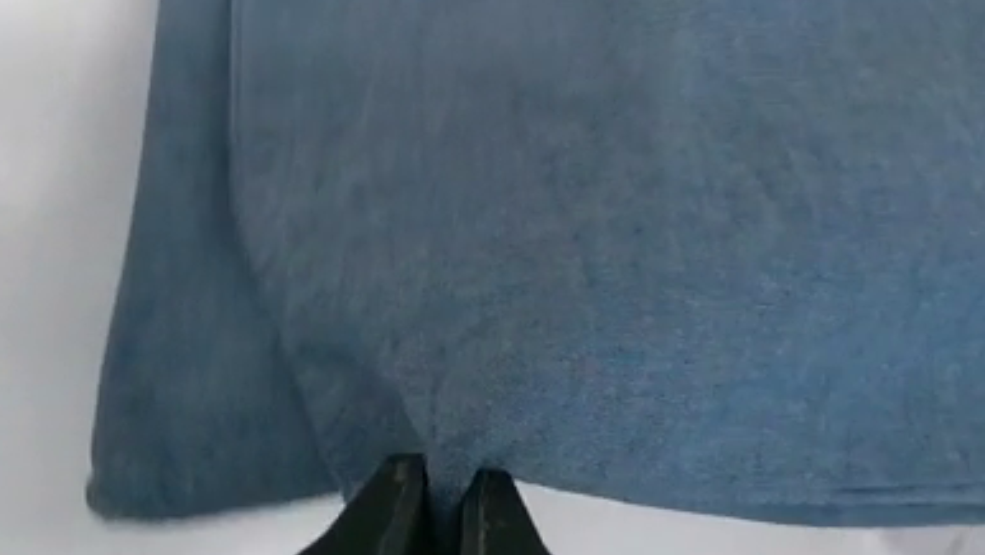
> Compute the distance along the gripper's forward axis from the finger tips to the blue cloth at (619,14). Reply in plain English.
It's 23.1 centimeters.
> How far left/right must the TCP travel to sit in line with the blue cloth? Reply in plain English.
Probably 5.2 centimeters to the right.
